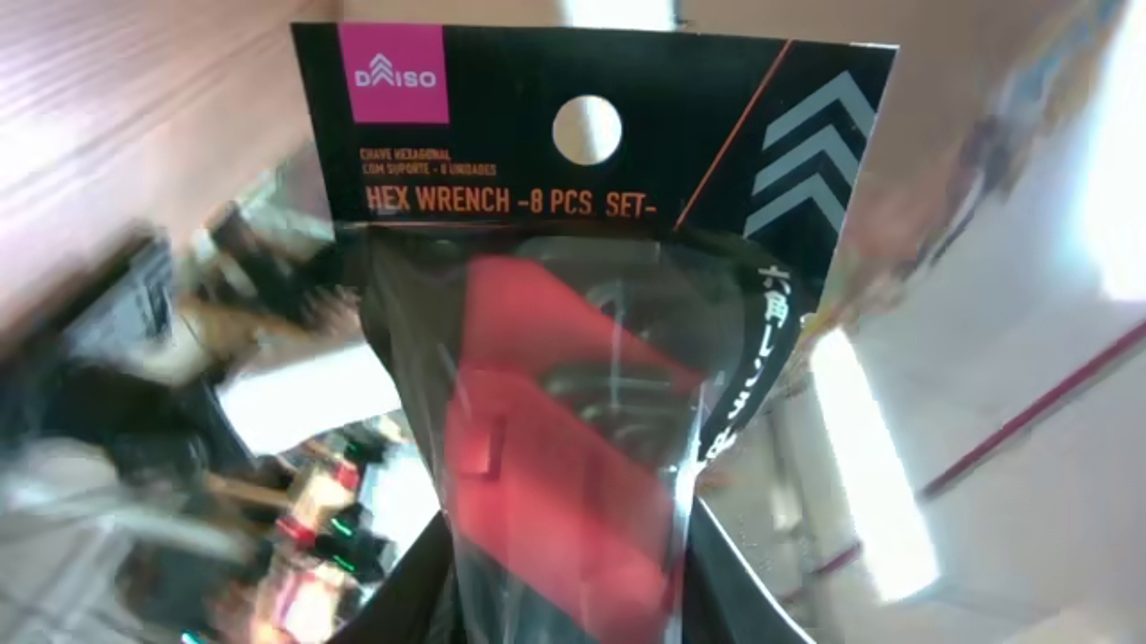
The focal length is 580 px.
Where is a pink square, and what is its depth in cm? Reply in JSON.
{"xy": [391, 52], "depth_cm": 7.9}
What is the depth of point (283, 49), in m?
0.61
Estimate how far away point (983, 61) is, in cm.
66.8
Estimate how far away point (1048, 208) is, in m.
2.12
